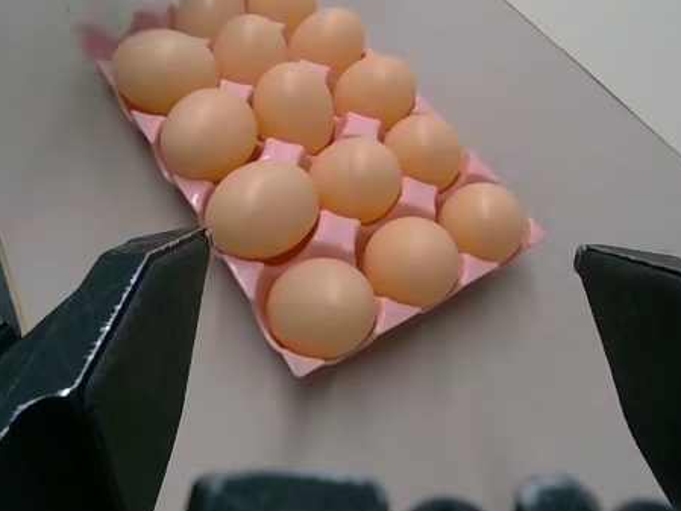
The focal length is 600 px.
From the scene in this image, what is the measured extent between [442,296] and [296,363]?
0.068 m

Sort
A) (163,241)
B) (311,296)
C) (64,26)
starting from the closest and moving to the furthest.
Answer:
(163,241), (311,296), (64,26)

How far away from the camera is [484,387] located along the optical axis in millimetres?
249

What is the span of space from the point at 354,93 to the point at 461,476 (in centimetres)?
18.4

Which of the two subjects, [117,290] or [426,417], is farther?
[426,417]

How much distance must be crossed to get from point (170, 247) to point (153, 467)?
28 millimetres

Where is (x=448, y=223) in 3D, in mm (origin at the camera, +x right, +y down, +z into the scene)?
(49, -15, 269)

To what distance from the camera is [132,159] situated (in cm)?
30.2

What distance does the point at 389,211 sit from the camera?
0.887ft

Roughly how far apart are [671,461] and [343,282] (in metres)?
0.156

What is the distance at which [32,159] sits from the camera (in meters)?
0.291

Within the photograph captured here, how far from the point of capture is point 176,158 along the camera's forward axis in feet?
0.836

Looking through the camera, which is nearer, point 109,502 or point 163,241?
point 109,502

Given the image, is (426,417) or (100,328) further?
(426,417)

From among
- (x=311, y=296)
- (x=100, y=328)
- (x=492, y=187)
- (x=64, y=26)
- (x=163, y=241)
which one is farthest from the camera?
(x=64, y=26)

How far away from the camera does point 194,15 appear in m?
0.321

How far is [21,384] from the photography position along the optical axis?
0.058 m

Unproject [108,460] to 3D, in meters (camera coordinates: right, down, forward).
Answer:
(-0.023, 0.021, 0.062)

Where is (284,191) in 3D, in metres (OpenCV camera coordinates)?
(-0.022, -0.026, 0.241)

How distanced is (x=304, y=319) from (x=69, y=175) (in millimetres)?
148

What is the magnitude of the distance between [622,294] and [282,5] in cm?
30.6

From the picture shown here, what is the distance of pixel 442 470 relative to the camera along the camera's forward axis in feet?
0.737

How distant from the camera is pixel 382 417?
0.774 ft
